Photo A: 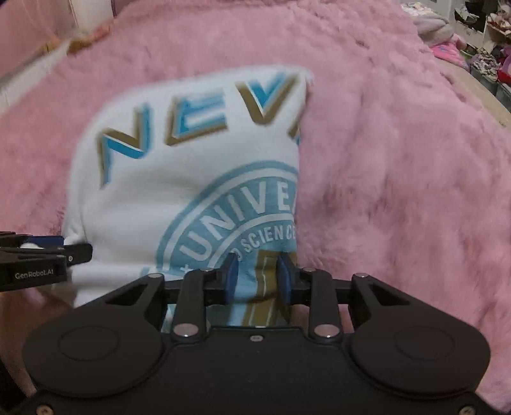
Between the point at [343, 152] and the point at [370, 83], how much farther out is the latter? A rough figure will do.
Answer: Roughly 8 cm
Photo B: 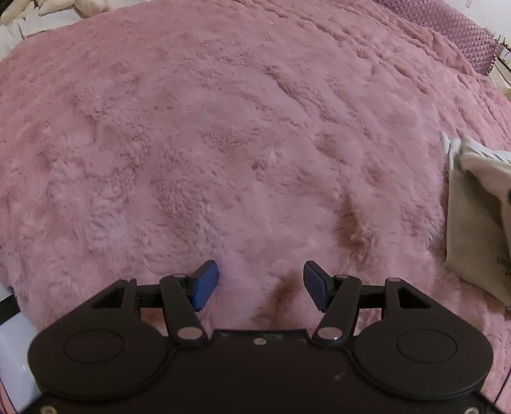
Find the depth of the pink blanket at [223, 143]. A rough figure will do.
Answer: Roughly 22 cm
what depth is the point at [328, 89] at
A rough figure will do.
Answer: Roughly 32 cm
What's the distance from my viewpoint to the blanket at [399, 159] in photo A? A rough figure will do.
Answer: Roughly 18 cm
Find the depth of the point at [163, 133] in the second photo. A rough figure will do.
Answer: Roughly 22 cm
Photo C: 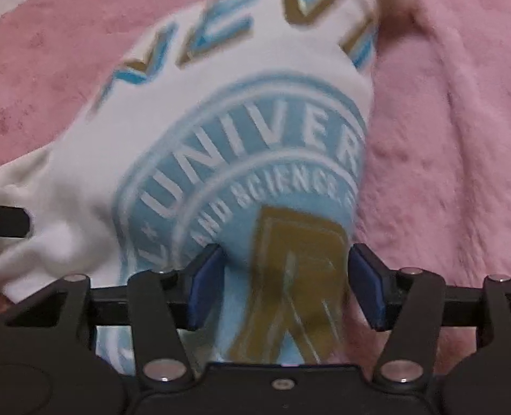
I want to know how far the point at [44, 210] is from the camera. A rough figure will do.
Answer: Roughly 19 cm
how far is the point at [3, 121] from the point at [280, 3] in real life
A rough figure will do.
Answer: Roughly 39 cm
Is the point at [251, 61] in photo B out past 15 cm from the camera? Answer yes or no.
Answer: Yes
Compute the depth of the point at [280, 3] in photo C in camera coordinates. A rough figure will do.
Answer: Roughly 19 cm
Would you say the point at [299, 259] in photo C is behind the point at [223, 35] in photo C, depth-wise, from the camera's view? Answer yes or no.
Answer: No
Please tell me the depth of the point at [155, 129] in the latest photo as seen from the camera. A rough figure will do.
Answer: Roughly 18 cm
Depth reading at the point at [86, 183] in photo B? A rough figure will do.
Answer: Roughly 17 cm
